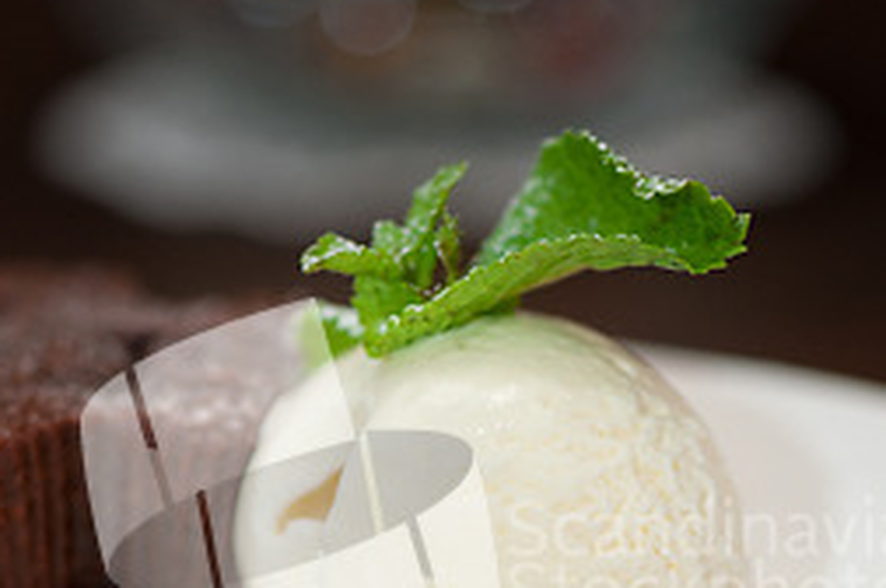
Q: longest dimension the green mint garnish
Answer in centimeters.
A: 4.4 centimetres.
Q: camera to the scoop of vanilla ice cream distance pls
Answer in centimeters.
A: 33.6 centimetres.
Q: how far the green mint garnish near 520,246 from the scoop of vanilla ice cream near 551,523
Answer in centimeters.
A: 3.3 centimetres.
